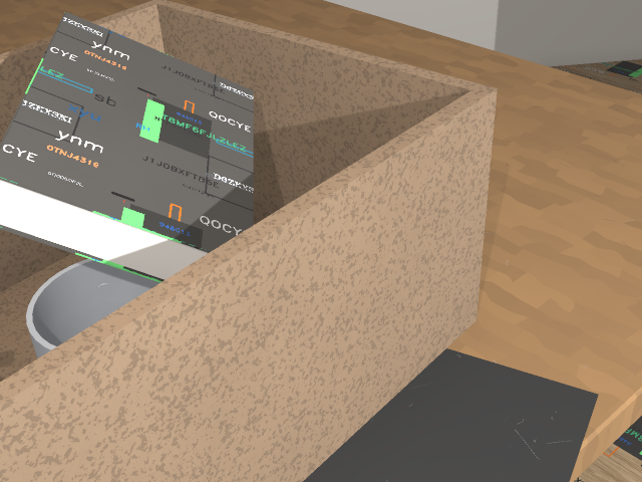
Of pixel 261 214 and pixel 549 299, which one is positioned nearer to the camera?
pixel 549 299

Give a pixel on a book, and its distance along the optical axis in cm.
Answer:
(123, 156), 41.7 cm

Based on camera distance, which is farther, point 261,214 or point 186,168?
point 261,214

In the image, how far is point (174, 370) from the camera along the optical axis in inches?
13.06

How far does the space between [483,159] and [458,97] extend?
39 mm

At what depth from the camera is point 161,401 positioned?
332 mm

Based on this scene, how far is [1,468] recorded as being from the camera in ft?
0.915

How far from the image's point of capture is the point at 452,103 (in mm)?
448

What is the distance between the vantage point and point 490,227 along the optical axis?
0.651 metres

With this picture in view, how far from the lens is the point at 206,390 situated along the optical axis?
13.90 inches

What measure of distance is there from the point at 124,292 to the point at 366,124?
0.625 feet

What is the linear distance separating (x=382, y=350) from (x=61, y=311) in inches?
7.11

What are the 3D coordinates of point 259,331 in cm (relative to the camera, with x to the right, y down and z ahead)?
(-2.8, 4.1, 36.8)

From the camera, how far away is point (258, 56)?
567 mm

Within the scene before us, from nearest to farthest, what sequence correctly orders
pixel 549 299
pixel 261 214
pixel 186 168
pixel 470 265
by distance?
pixel 186 168 → pixel 470 265 → pixel 549 299 → pixel 261 214

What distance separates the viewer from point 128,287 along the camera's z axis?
0.450m

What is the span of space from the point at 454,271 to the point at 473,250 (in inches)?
0.84

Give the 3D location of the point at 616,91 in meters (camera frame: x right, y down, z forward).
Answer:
(0.304, -0.154, 0.849)
